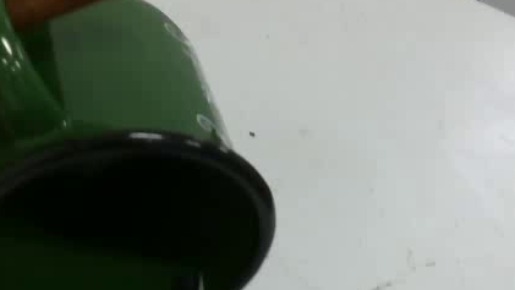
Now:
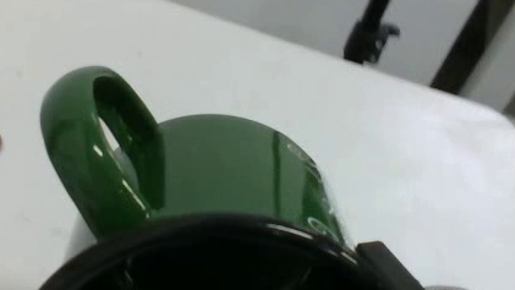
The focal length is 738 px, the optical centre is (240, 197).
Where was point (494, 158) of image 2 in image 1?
out of view
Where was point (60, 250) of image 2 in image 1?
hidden
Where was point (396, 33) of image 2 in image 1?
out of view
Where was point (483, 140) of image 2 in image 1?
out of view
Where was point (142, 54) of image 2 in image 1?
out of view
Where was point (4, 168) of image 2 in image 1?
hidden
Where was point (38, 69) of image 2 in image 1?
out of view
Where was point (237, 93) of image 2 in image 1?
[345, 11]
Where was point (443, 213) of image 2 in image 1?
out of view
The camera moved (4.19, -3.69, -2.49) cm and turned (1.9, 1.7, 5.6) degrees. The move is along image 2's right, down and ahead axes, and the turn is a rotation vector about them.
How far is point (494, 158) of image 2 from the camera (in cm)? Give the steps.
In image 1: out of view, so can't triangulate
Depth ~ 51.2 cm
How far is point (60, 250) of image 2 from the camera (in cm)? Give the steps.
In image 1: hidden, so can't triangulate
Depth ~ 37.7 cm
